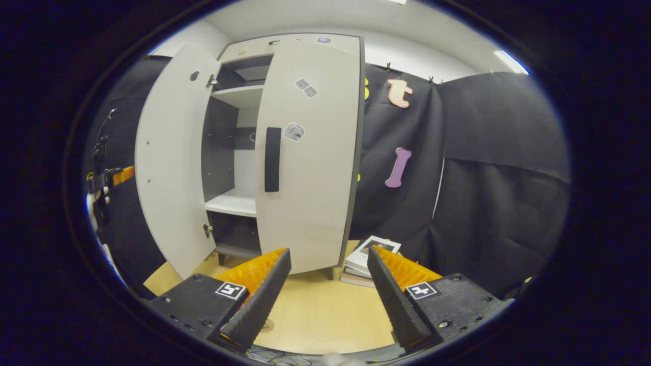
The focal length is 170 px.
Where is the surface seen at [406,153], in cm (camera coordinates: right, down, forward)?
(52.6, -24.9, 96.3)

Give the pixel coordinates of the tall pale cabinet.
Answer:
(292,43)

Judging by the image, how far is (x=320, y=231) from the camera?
462mm

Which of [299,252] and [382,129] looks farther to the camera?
[382,129]

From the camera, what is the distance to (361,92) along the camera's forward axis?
373 millimetres

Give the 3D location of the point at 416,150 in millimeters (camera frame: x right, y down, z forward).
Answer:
(609, -283, 957)

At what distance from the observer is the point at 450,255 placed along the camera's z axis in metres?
0.766

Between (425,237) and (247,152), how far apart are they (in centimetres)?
134.5

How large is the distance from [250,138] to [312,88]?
0.453 metres

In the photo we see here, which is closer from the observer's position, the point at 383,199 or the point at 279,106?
the point at 279,106

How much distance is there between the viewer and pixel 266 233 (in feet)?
1.354

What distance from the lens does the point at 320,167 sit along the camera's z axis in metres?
0.412

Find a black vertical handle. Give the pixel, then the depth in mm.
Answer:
(272, 158), 347 mm

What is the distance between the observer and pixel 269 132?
329 mm

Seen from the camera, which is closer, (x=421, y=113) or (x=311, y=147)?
(x=311, y=147)

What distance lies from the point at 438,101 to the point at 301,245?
132.4 cm

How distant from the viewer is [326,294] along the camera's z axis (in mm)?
469

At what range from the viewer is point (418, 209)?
1020mm

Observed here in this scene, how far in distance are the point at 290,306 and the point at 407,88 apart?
1527 millimetres
